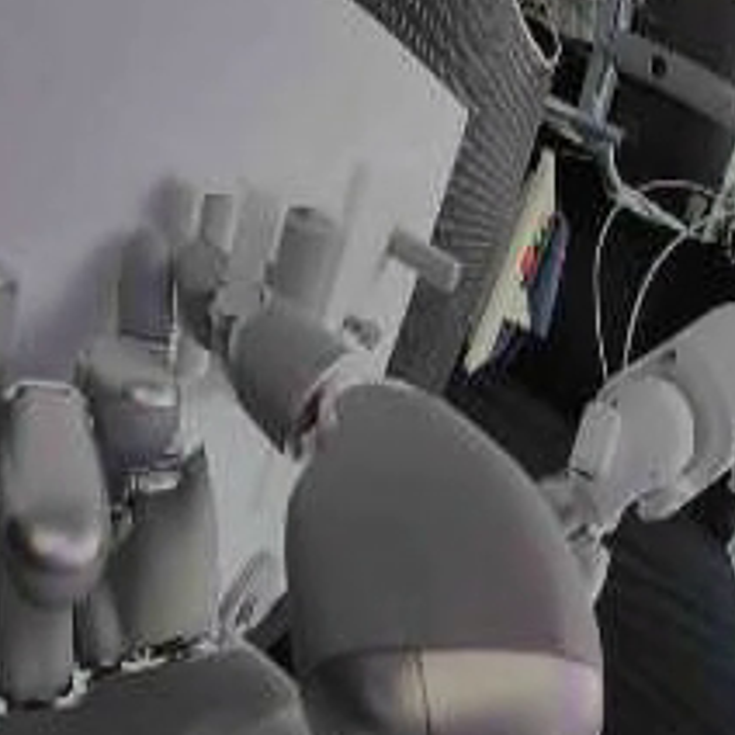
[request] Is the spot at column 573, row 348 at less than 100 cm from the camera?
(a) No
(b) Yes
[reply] a
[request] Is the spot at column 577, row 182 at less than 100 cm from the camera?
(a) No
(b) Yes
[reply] a
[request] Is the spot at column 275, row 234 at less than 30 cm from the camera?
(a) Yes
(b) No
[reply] a
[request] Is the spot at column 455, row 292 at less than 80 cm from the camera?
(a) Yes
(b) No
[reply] a
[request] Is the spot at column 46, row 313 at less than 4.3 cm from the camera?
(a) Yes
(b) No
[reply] b
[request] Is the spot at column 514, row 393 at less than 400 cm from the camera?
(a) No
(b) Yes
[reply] b
